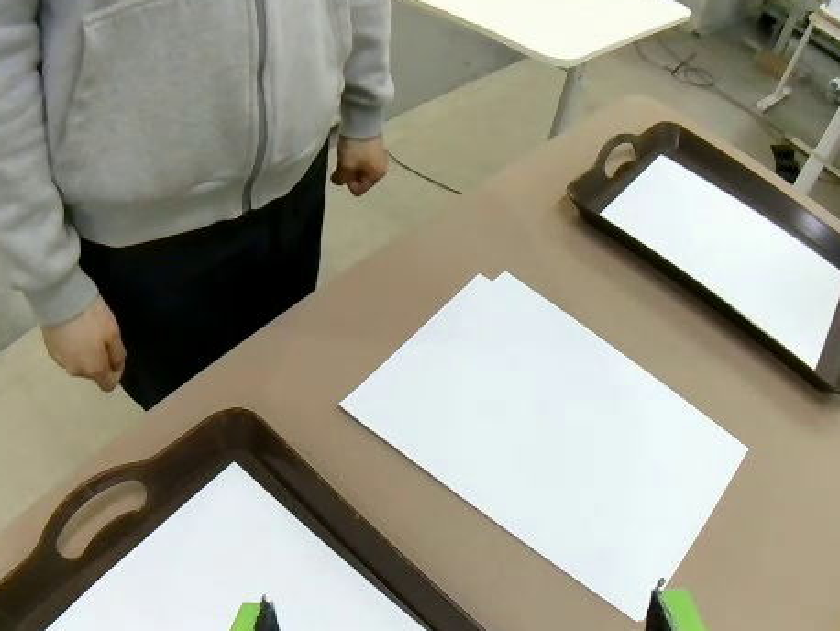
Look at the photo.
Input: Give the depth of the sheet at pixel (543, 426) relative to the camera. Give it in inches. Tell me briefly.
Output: About 22.1 in.
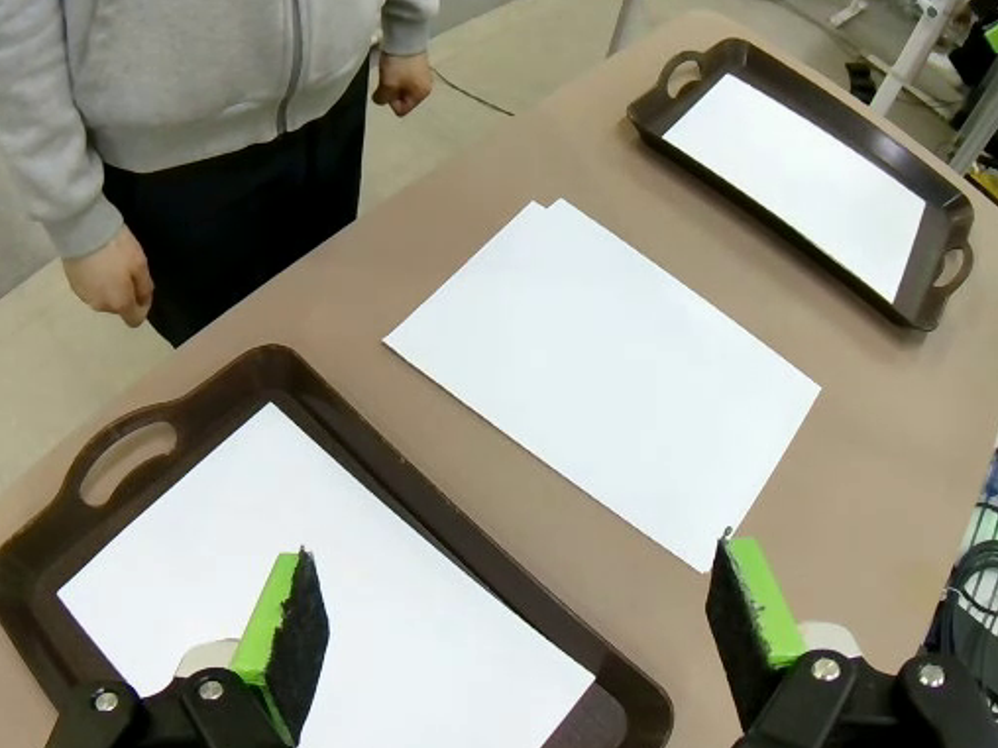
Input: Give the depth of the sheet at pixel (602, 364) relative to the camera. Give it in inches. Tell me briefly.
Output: About 22.1 in.
